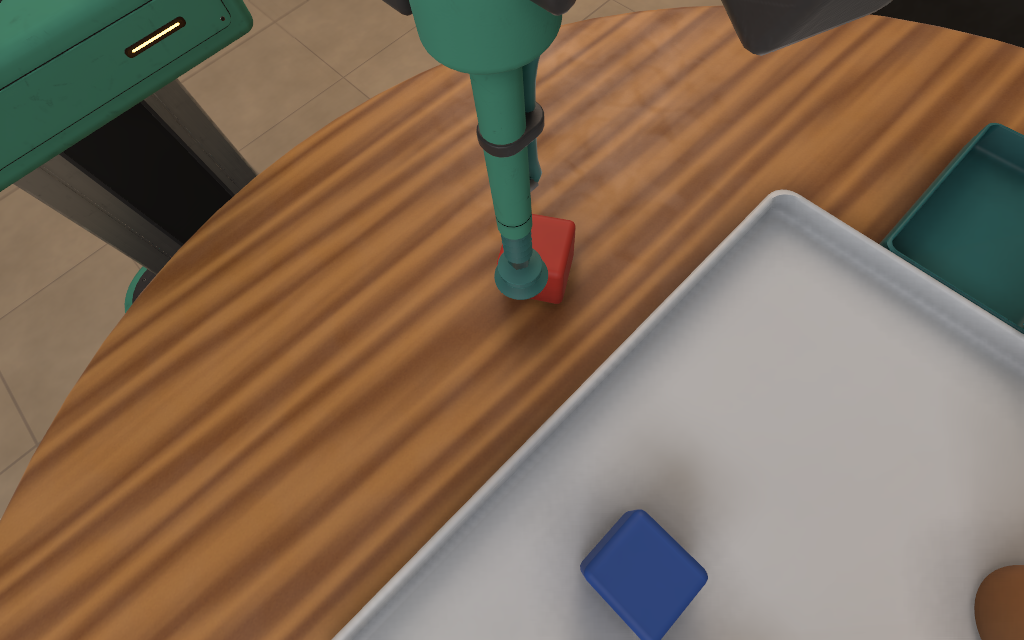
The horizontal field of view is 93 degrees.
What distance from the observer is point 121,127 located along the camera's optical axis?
677 millimetres

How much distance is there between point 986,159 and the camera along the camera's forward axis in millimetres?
406

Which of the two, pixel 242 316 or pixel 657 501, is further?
pixel 242 316

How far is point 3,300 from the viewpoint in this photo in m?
1.306

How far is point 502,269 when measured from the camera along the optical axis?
28.4cm

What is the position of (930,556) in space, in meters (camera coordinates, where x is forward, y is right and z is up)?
(0.298, 0.255, -0.144)

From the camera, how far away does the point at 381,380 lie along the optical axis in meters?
0.375

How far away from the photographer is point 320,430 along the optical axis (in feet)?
1.194

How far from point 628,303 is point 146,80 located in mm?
438

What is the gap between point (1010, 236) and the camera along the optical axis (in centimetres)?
37.8

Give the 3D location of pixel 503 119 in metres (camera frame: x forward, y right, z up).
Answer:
(0.173, -0.003, 0.071)

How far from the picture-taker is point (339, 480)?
0.349m

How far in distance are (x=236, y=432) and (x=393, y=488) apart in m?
0.131

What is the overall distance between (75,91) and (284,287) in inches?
8.28

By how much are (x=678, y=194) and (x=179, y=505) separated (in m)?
0.456

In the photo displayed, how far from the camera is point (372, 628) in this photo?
1.002 ft

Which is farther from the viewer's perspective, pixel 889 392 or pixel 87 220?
pixel 87 220

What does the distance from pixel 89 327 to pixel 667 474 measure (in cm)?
150.7

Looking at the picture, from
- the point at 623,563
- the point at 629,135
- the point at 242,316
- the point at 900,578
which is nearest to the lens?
the point at 623,563

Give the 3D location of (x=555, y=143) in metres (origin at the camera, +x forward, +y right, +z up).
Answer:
(0.452, 0.040, 0.163)

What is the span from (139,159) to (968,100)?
39.24 inches

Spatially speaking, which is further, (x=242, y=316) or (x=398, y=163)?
(x=398, y=163)

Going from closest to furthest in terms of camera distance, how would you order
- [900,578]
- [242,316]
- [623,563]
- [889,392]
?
1. [623,563]
2. [900,578]
3. [889,392]
4. [242,316]
